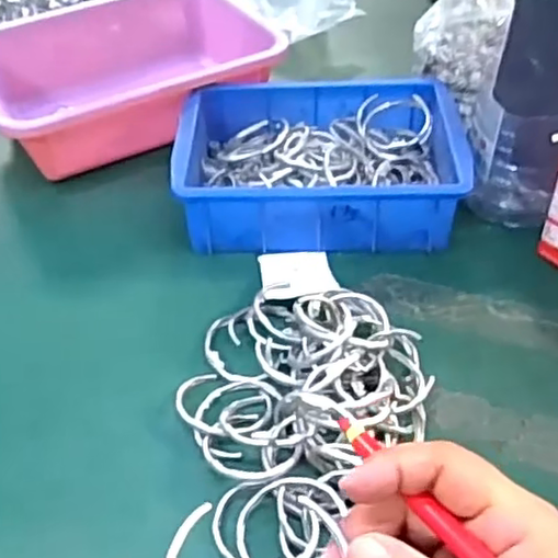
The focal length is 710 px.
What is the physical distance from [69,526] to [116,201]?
0.34 meters

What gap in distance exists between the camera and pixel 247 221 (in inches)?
23.01

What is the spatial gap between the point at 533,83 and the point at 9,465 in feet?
1.62

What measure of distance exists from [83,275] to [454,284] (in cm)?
31.7

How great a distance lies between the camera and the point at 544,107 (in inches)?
23.16

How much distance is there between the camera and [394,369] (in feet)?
1.67

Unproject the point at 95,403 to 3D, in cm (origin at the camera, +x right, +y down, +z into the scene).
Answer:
(-13.0, 8.9, 49.7)

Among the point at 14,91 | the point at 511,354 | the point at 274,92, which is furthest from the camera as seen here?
the point at 14,91

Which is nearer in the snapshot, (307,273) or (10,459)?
(10,459)

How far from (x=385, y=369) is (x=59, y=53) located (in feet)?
1.83

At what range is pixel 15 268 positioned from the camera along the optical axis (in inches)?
24.27

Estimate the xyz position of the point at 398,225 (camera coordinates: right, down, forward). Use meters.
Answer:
(0.097, -0.044, 0.581)

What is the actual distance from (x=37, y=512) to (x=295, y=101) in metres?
0.43

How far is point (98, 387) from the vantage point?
51.1 cm

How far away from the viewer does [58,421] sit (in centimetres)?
48.1

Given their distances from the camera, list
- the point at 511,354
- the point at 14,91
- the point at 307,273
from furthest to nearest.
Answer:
the point at 14,91, the point at 307,273, the point at 511,354

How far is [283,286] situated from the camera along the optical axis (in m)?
0.56

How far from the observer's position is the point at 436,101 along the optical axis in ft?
2.15

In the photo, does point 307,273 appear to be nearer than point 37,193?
Yes

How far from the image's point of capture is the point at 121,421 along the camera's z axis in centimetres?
48.7

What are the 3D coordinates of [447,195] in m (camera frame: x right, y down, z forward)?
(0.132, -0.065, 0.562)

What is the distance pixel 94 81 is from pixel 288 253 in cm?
38.2
